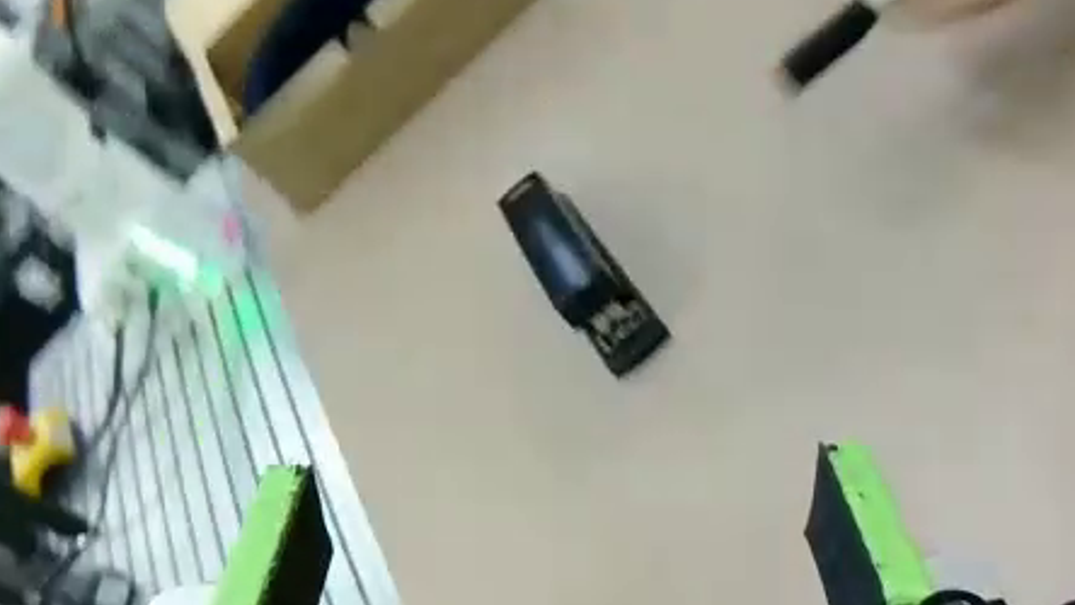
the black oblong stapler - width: 3.2 cm.
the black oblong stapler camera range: 37.2 cm.
